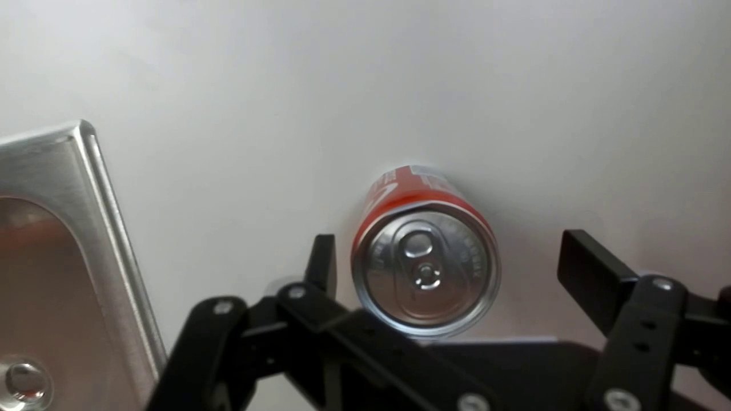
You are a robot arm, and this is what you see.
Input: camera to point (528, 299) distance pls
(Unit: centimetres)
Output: The camera is 26.5 cm from point (528, 299).
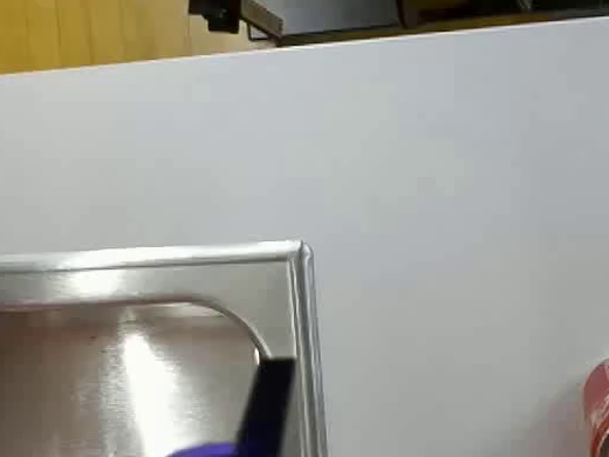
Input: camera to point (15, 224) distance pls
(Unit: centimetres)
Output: The camera is 55.4 cm from point (15, 224).
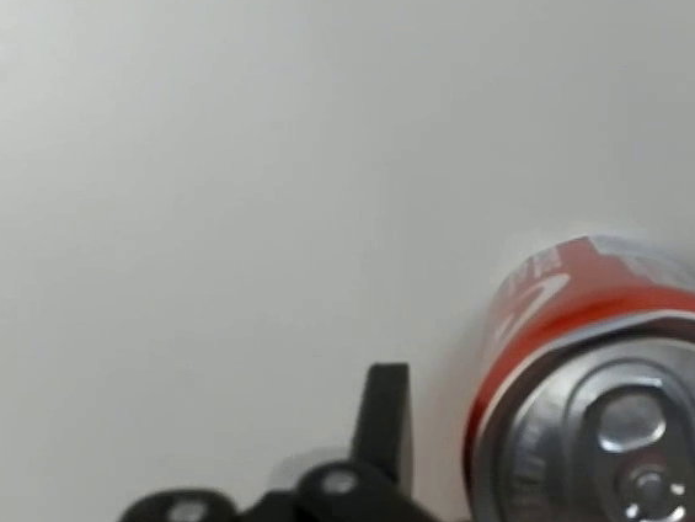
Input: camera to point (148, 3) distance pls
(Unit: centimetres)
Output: The camera is 24.5 cm from point (148, 3).
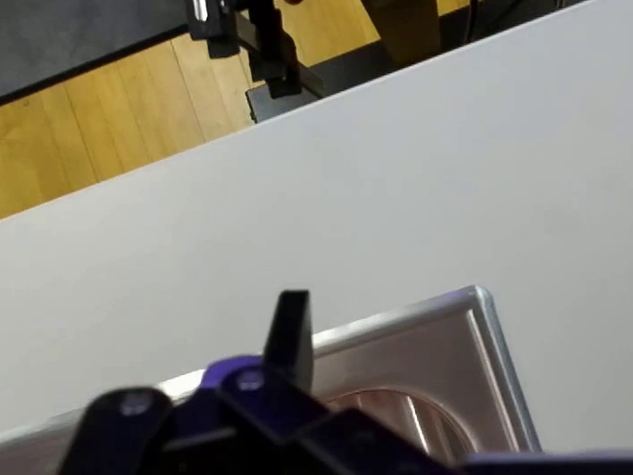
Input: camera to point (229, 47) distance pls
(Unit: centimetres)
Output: The camera is 33.9 cm from point (229, 47).
